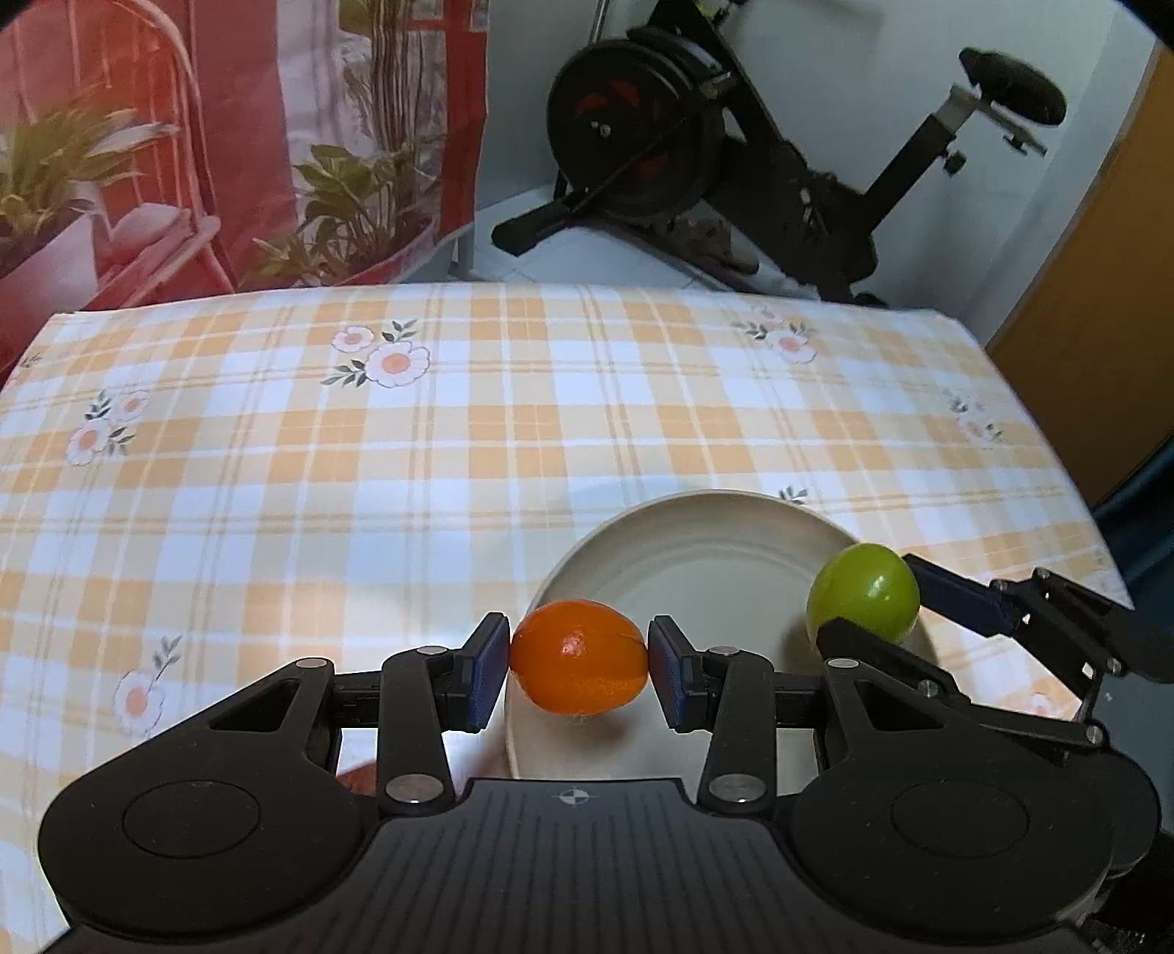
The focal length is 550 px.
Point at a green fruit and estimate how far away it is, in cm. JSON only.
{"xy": [865, 594], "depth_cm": 17.2}
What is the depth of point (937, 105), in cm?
74.5
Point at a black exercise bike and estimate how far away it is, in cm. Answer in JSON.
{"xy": [704, 169], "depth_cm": 100.0}
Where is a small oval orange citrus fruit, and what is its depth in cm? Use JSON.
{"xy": [580, 667], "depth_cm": 14.6}
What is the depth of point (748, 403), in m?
0.32
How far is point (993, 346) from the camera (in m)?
0.59
